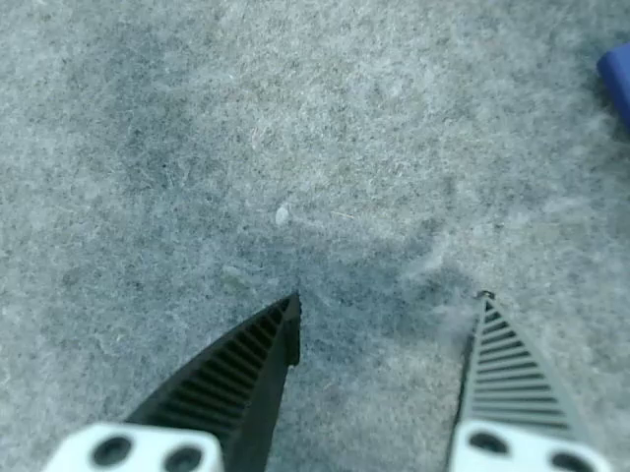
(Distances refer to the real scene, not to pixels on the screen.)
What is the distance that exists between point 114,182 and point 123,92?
0.034m

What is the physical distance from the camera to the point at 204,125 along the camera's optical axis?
15.9 cm

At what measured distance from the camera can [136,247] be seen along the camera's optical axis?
0.158m

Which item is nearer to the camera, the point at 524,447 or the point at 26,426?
the point at 524,447

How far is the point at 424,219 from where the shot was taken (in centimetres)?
13.7

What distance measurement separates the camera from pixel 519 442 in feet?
0.208

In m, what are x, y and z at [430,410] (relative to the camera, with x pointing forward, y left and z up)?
(0.131, -0.034, -0.050)

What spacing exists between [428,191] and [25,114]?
0.158m

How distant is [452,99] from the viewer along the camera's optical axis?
0.460 feet

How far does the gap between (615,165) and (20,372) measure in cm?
20.8

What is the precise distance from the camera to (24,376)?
0.161 metres

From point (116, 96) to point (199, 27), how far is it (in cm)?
4.0

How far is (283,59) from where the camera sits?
15.5cm

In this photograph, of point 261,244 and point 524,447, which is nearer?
point 524,447

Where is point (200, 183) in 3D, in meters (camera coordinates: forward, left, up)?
(0.156, 0.040, 0.020)

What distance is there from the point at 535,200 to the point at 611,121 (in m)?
0.031

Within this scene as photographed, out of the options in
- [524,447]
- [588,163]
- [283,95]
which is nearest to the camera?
[524,447]

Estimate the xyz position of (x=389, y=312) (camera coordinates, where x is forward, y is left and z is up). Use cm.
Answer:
(13.7, -2.3, -2.2)

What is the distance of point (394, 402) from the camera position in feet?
0.437

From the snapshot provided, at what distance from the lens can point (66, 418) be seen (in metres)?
0.155

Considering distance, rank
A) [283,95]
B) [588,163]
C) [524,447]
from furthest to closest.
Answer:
[283,95]
[588,163]
[524,447]

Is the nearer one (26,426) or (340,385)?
(340,385)
